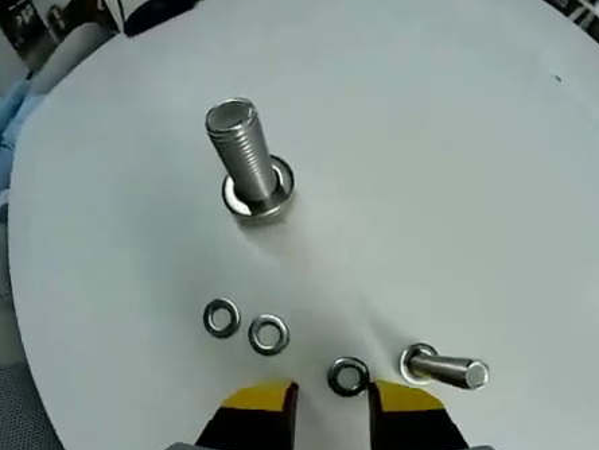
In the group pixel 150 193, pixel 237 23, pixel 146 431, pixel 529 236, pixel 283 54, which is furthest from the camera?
pixel 237 23

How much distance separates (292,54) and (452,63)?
0.453 feet

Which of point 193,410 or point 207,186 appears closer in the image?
point 193,410

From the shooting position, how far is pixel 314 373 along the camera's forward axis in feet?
0.380

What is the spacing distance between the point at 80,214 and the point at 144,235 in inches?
2.96

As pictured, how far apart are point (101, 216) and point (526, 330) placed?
27.4cm

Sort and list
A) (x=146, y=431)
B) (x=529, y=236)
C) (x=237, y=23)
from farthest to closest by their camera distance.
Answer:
(x=237, y=23) → (x=529, y=236) → (x=146, y=431)

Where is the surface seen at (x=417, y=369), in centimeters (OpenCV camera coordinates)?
(4.9, 6.0, 10.0)

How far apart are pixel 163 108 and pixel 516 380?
299 millimetres

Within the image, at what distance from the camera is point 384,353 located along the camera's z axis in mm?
116

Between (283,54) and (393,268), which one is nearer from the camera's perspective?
(393,268)

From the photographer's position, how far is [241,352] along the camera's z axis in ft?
0.402

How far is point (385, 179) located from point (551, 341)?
13.9cm

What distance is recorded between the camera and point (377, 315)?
12.4 cm

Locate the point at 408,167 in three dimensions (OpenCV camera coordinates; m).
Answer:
(0.062, -0.034, 0.153)

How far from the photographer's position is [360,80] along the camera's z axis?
18.6 cm

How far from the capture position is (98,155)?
0.613ft

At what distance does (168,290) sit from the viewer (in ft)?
0.452

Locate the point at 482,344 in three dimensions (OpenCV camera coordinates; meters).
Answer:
(0.091, 0.058, 0.111)

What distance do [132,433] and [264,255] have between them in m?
0.131

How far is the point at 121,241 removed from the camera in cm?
15.2

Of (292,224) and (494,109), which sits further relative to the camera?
(494,109)

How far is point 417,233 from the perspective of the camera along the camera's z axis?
13.7 centimetres
